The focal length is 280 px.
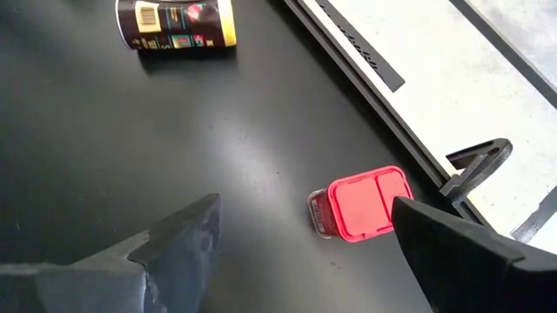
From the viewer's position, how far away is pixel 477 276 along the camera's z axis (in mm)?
68

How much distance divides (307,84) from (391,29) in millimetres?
1159

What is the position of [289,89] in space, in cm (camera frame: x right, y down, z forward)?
(0.8, -7.7, 31.9)

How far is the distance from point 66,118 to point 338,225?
28.5cm

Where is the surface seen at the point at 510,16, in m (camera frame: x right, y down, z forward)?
(1.135, -0.707, 1.392)

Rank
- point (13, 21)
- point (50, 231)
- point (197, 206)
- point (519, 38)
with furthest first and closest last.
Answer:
point (519, 38)
point (13, 21)
point (50, 231)
point (197, 206)

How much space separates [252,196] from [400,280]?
171 mm

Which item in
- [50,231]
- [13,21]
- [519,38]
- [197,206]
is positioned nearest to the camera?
[197,206]

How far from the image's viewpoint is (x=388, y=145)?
0.316m

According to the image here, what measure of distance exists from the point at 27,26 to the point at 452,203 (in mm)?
489

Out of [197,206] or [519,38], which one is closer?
[197,206]

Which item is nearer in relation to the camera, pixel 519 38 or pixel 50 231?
pixel 50 231

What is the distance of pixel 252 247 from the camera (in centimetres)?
27.4

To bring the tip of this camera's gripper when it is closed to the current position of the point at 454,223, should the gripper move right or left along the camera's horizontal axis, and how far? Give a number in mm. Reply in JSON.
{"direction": "right", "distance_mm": 39}

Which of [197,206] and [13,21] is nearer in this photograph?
[197,206]

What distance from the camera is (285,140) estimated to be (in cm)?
30.5

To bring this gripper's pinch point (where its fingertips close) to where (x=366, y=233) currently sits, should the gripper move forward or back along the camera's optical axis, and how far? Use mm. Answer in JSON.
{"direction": "forward", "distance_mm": 97}

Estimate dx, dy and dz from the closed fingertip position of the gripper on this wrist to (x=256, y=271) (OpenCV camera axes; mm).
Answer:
(-35, 90, 160)

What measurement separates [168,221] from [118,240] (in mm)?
227

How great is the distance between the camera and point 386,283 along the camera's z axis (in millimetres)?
280

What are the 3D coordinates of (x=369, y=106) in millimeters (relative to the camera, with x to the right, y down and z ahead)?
(101, -59, 325)

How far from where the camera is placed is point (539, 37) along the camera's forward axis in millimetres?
1378

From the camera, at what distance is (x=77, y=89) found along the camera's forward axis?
0.292 meters

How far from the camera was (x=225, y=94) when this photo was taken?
1.015 feet

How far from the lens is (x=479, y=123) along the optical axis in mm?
1226

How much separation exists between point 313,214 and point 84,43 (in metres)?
0.307

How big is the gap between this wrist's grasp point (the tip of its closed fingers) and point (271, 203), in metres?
0.181
